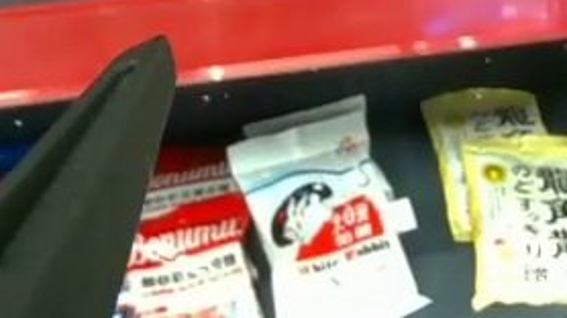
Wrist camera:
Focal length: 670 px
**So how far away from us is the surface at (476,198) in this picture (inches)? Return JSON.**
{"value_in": 25.7}

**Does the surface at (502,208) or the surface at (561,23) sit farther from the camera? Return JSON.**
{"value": "surface at (502,208)"}

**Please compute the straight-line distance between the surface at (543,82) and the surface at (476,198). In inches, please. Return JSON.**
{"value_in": 8.0}

